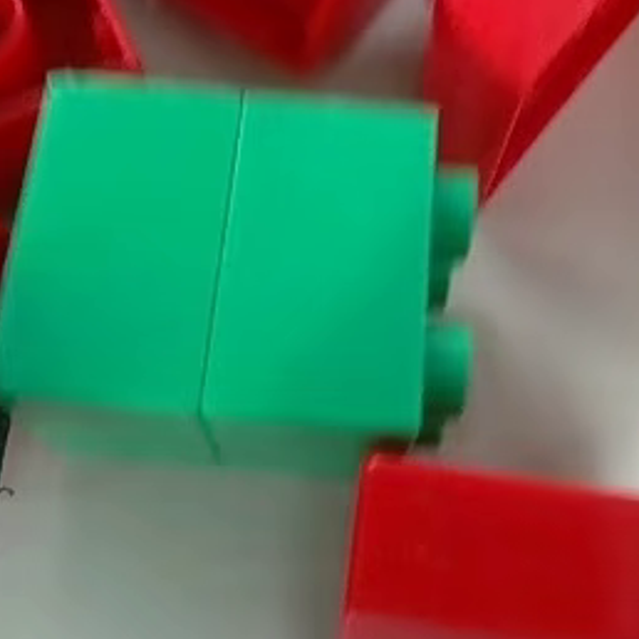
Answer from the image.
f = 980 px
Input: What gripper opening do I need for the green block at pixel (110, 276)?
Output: 1.9 cm.
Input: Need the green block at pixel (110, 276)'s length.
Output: 3.1 cm.
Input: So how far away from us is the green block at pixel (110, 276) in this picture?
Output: 8.8 cm.
